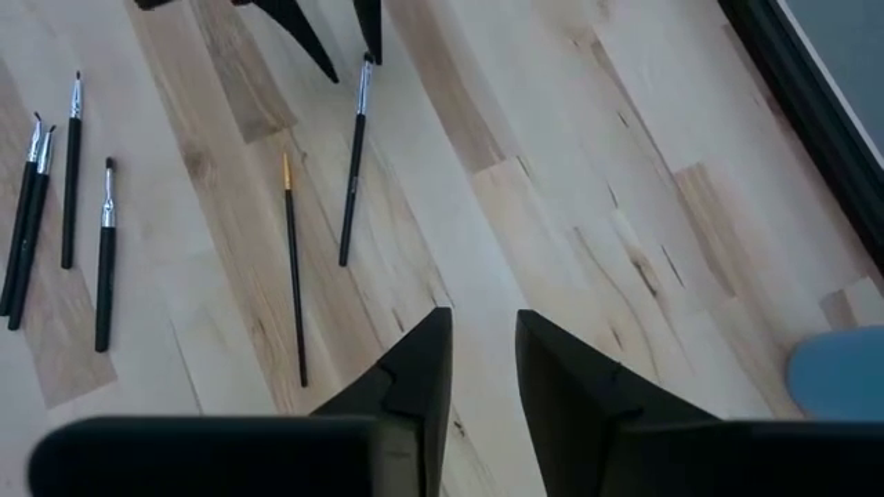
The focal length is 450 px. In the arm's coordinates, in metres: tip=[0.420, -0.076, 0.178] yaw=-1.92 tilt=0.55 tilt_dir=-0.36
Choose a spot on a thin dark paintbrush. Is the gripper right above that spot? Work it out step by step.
Thin dark paintbrush: at (22, 214)
Spot straight below the gripper: (457, 332)
Offset right in the picture ≈ -0.291 m
Offset up in the picture ≈ 0.077 m
Picture right, in the arm's axes = (cos(yaw), sin(yaw)) = (cos(-1.92), sin(-1.92)) = (-0.342, -0.940)
Picture up, in the arm's axes = (-sin(yaw), cos(yaw)) = (0.940, -0.342)
Move = offset right × picture right + offset up × picture up = -0.291 × (-0.342, -0.940) + 0.077 × (0.940, -0.342) = (0.172, 0.247) m
New position = tip + move = (0.420, -0.076) + (0.172, 0.247) = (0.592, 0.171) m
Length of the move = √(0.172² + 0.247²) = 0.301 m
Lined up (within 0.02 m)? 0.301 ≥ 0.02, so no
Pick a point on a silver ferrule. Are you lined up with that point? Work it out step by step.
Silver ferrule: at (366, 64)
Spot straight below the gripper: (457, 332)
Offset right in the picture ≈ -0.064 m
Offset up in the picture ≈ 0.188 m
Picture right, in the arm's axes = (cos(yaw), sin(yaw)) = (cos(-1.92), sin(-1.92)) = (-0.342, -0.940)
Picture up, in the arm's axes = (-sin(yaw), cos(yaw)) = (0.940, -0.342)
Move = offset right × picture right + offset up × picture up = -0.064 × (-0.342, -0.940) + 0.188 × (0.940, -0.342) = (0.199, -0.004) m
New position = tip + move = (0.420, -0.076) + (0.199, -0.004) = (0.619, -0.080) m
Length of the move = √(0.199² + (-0.004)²) = 0.199 m
Lined up (within 0.02 m)? 0.199 ≥ 0.02, so no
